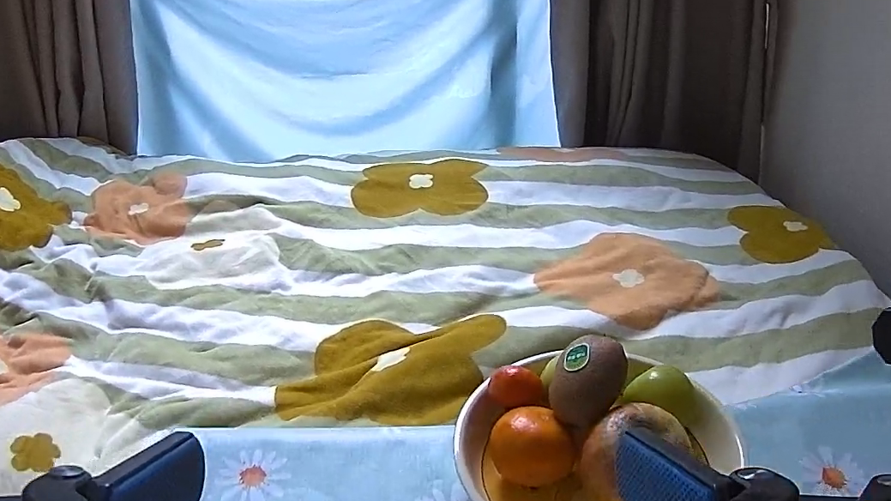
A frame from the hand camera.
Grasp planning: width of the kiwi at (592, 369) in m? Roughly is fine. 0.04 metres
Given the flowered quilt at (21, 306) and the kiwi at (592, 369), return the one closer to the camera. The kiwi is in front.
